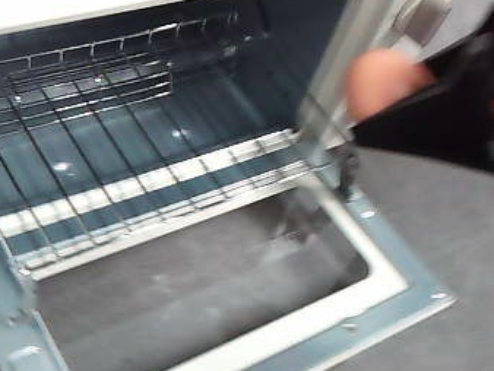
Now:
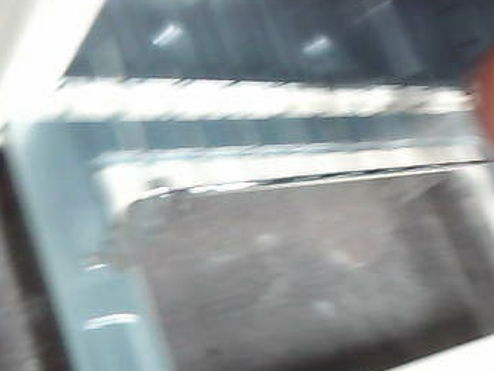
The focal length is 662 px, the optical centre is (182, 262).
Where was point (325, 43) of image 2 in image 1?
[189, 126]
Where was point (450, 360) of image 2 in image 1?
[292, 321]
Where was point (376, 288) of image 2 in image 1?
[256, 287]
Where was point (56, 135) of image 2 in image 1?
out of view
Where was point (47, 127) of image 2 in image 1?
out of view
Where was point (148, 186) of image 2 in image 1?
[44, 268]
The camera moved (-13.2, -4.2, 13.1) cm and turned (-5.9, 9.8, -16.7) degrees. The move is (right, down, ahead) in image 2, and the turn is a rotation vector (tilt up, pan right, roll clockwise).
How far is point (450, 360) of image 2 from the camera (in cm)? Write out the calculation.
Same point in image 1: (292, 321)
Lens distortion: small
Corrected for the turn = (292, 321) rotated by (5.9, -9.8, 16.7) degrees = (168, 265)
Disparity in x = 168 - 450 = -282 px
Pixels from centre = 168 - 182 = -14 px
Depth = (focal length × move right - pixels from centre × move ahead) / disparity = (662 × (-13.2) - (-14) × 13.1) / (-282) = (-8738.4 - (-183.4)) / (-282) = -8555 / (-282) = 30.3 cm
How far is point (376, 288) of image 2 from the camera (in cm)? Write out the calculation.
Same point in image 1: (256, 287)
Lens distortion: small
Corrected for the turn = (256, 287) rotated by (5.9, -9.8, 16.7) degrees = (144, 223)
Disparity in x = 144 - 376 = -232 px
Pixels from centre = 144 - 182 = -38 px
Depth = (focal length × move right - pixels from centre × move ahead) / disparity = (662 × (-13.2) - (-38) × 13.1) / (-232) = (-8738.4 - (-497.8)) / (-232) = -8240.6 / (-232) = 35.5 cm
